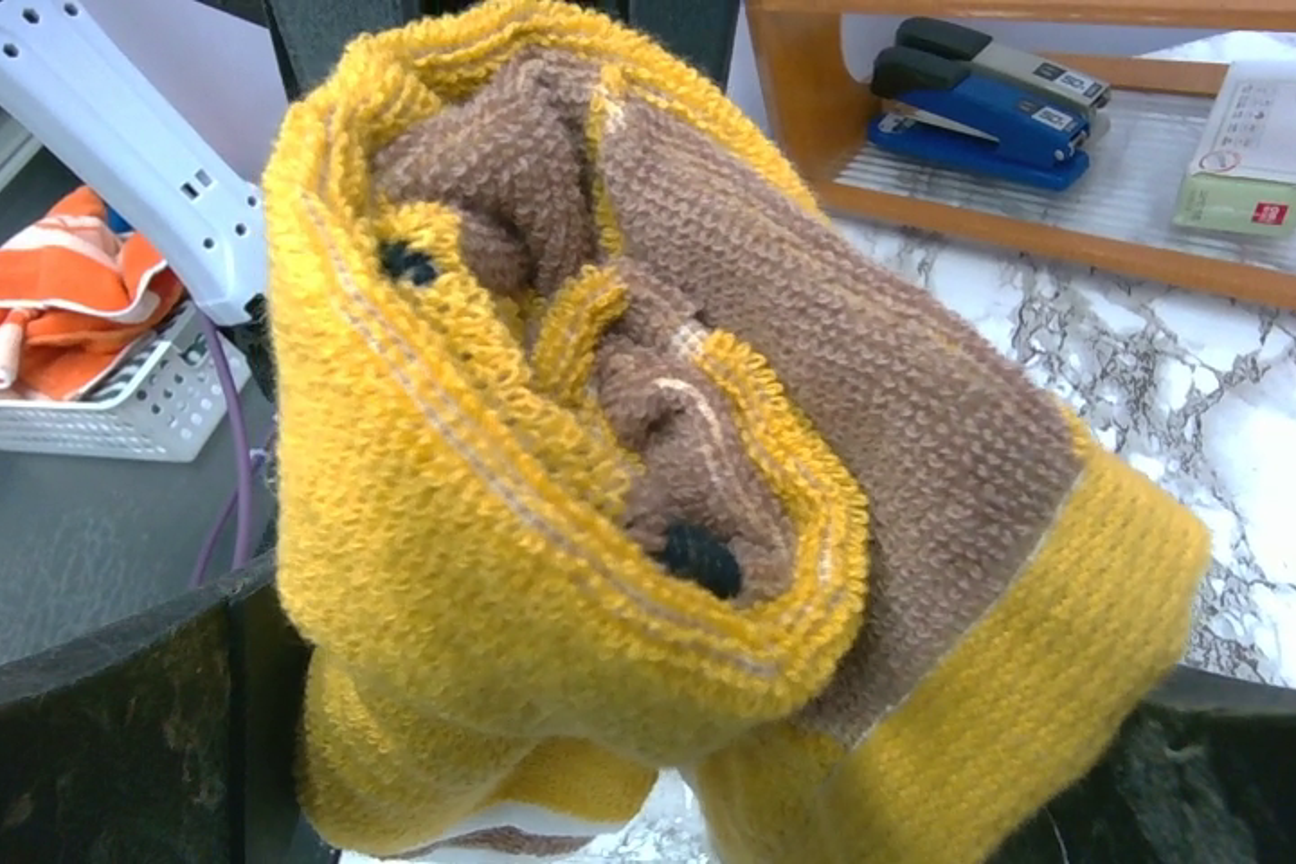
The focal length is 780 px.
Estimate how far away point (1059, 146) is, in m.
0.46
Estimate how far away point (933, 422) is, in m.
0.07
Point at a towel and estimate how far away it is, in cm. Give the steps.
Location: (708, 531)
Edges: (283, 432), (1088, 432)
Span in pixels = 1088 − 283 = 805 px
Actual span ≈ 6.5 cm
Depth = focal length × actual span / span in pixels = 780 × 6.5 / 805 = 6.3 cm
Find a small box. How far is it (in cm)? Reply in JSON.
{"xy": [1253, 170], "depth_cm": 39.3}
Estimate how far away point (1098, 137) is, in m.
0.50
